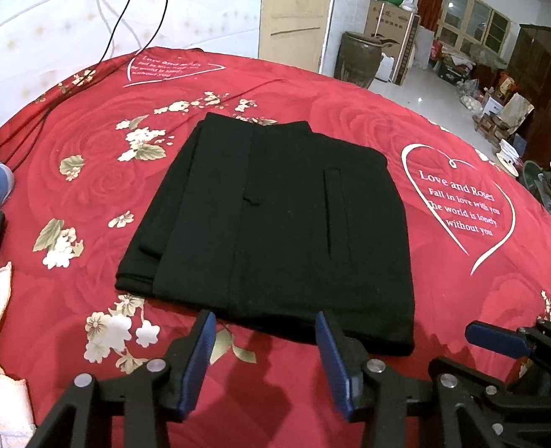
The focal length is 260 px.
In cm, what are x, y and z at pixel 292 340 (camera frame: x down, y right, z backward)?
(7.8, 1.2, -16.2)

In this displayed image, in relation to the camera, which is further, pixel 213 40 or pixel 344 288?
pixel 213 40

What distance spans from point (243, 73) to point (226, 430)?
1.639 feet

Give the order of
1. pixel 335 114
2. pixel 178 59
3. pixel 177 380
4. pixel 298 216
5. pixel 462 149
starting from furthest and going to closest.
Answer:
pixel 178 59 → pixel 462 149 → pixel 335 114 → pixel 298 216 → pixel 177 380

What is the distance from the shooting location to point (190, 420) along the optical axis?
0.395ft

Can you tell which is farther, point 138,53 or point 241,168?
point 138,53

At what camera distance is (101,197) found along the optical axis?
217mm

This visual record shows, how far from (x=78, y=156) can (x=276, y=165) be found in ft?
0.836

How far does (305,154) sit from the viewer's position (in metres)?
0.235

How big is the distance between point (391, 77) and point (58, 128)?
2872 millimetres

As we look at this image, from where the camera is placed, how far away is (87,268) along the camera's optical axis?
0.563ft

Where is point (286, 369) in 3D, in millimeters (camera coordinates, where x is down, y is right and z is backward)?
(94, 8, -149)

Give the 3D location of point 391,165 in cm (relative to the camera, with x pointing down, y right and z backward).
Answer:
(-7.4, 14.2, -28.9)

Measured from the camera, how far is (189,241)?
0.165m

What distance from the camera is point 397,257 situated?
17.9 cm

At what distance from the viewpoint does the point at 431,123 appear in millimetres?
432

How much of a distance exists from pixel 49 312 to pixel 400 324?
0.271 metres

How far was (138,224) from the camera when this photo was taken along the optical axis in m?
0.202

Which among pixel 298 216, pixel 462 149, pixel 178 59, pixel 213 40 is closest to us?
pixel 298 216

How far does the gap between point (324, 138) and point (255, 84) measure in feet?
0.673

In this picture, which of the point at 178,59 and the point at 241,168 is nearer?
the point at 241,168

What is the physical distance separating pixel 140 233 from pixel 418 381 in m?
0.196

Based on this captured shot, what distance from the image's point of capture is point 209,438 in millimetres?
115
